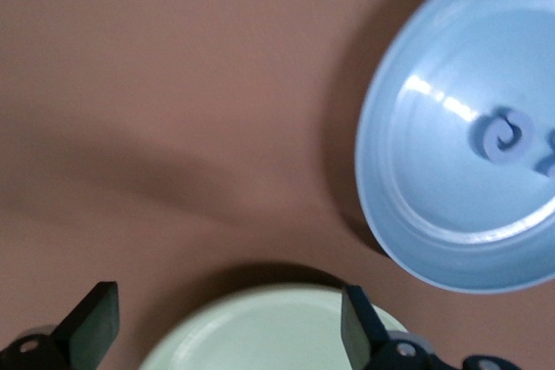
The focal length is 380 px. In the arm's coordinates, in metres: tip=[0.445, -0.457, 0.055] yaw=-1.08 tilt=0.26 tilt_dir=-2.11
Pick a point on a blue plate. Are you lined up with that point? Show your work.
Blue plate: at (461, 141)
Spot straight below the gripper: (222, 233)
Error right in the image ≈ 0.139 m
Error up in the image ≈ 0.050 m
Image right, in the arm's axes = (cos(yaw), sin(yaw)) = (cos(-1.08), sin(-1.08)) = (0.471, -0.882)
Image up, in the arm's axes = (-sin(yaw), cos(yaw)) = (0.882, 0.471)
Move = error right * image right + error up * image up = 0.139 * (0.471, -0.882) + 0.050 * (0.882, 0.471) = (0.110, -0.099) m
Goal = tip + move = (0.445, -0.457) + (0.110, -0.099) = (0.555, -0.556) m
Distance to move = sqrt(0.110^2 + (-0.099)^2) = 0.148 m
Lined up (within 0.02 m)? 0.148 >= 0.02, so no
